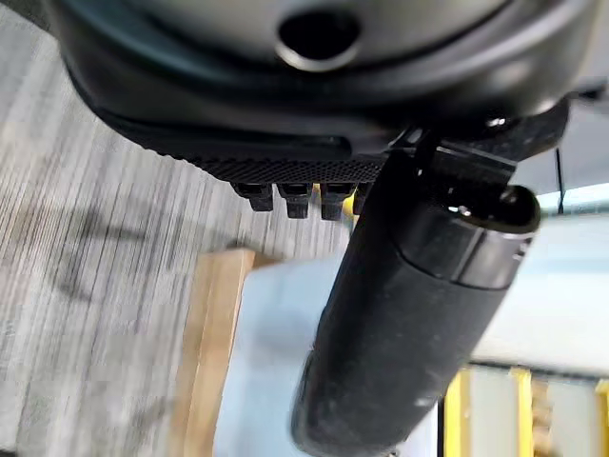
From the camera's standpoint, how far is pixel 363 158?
2.82 inches

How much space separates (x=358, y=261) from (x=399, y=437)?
5.6cm

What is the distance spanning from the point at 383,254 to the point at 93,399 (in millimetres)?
709

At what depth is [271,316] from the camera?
53.6cm

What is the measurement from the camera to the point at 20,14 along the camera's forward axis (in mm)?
474

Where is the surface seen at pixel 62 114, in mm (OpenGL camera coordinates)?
(-474, 234, -524)

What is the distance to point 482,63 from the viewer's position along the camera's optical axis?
4.2cm

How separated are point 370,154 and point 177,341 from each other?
29.33 inches

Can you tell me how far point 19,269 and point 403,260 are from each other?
657 millimetres

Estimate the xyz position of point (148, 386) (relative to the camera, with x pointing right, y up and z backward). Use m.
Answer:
(-0.367, -0.313, -0.620)

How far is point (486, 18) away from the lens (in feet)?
0.13

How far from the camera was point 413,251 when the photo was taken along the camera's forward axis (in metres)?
0.06

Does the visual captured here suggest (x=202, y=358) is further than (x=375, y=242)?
Yes

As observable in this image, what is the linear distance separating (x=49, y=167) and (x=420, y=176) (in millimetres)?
685

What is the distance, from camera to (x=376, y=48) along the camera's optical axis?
0.141 ft

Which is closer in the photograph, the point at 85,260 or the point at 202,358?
the point at 85,260

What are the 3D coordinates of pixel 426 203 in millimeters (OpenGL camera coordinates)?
(22, 8, -58)

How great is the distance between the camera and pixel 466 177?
60 millimetres

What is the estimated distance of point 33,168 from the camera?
19.35 inches

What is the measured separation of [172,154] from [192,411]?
686mm

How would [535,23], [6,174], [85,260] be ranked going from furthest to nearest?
[85,260] → [6,174] → [535,23]

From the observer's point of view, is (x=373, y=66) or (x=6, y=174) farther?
(x=6, y=174)

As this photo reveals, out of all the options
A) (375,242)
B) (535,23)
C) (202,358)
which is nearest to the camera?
(535,23)
